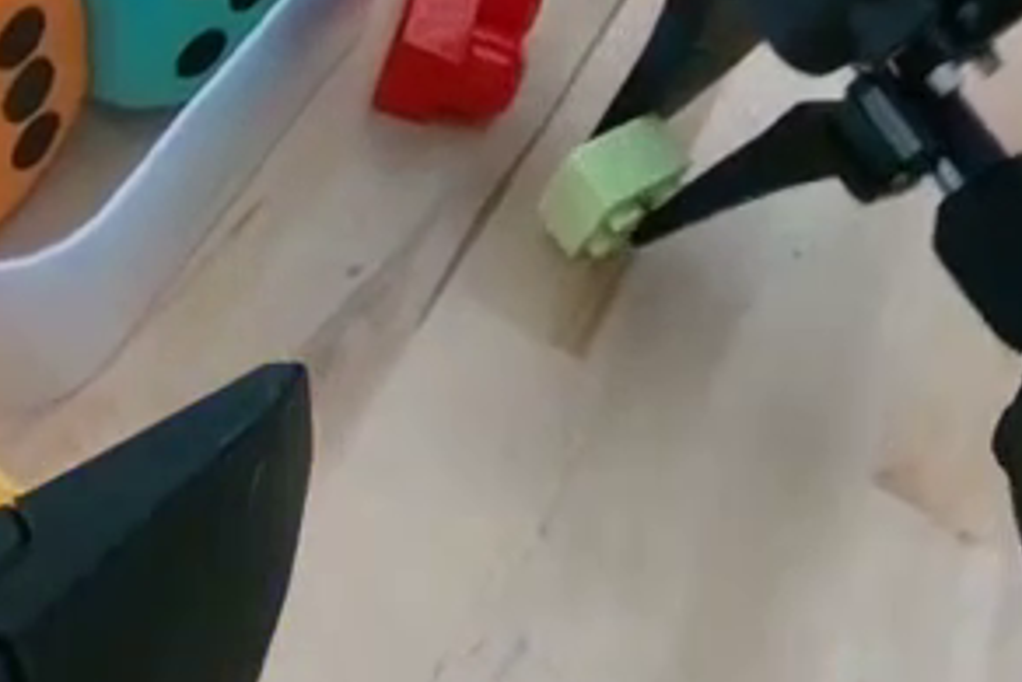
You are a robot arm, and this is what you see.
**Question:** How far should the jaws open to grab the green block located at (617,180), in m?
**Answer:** 0.026

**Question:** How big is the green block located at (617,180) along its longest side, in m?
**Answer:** 0.045

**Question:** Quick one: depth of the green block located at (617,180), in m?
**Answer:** 0.315

